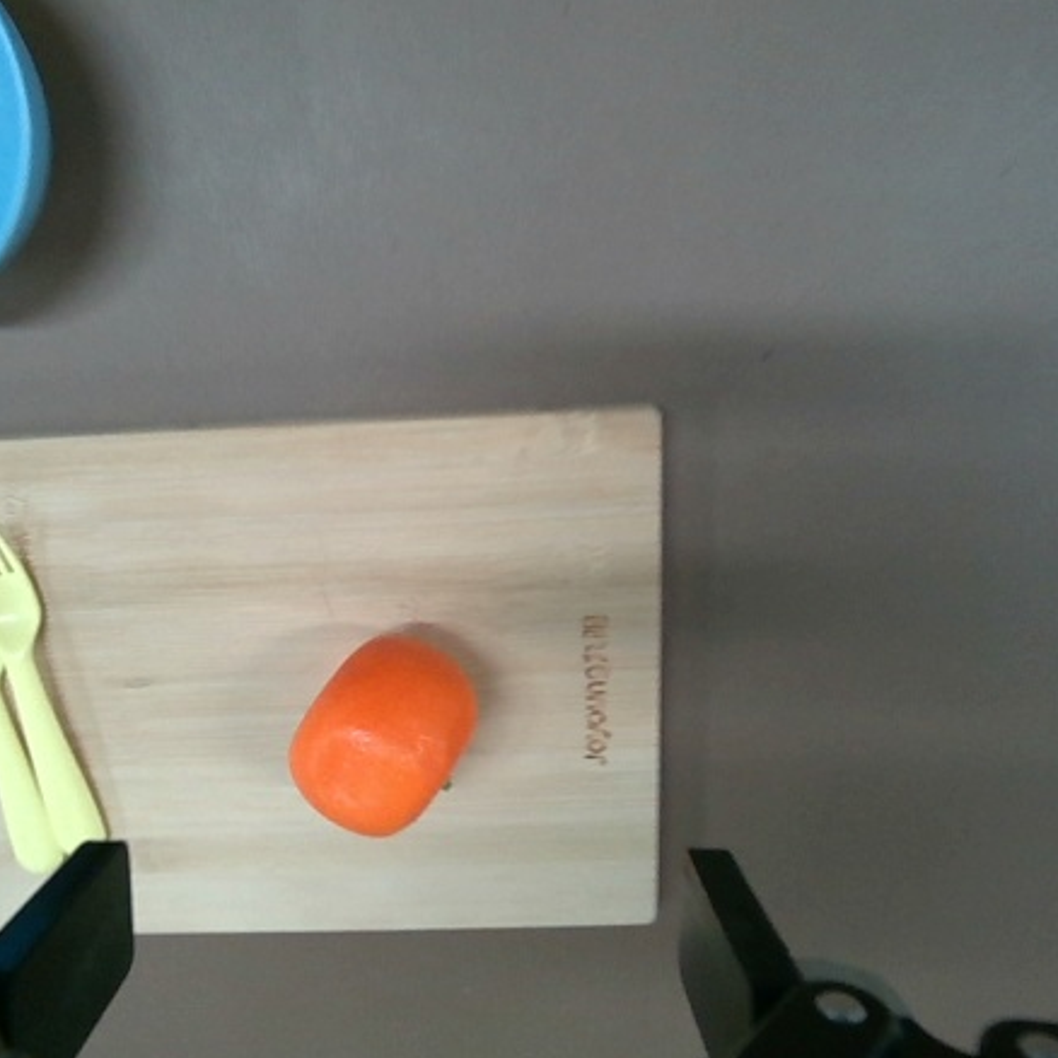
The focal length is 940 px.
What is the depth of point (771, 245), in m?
0.355
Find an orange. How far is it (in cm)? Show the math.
Pixel: (380, 740)
Endpoints: (324, 815), (446, 653)
Size in the image = √((446 − 324)² + (815 − 653)²) = 203 px
True size ≈ 7.5 cm
Depth = focal length × true size ÷ size in the image = 940 × 7.5 ÷ 203 = 34.7 cm
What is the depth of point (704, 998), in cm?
13.6
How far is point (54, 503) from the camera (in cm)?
38.0
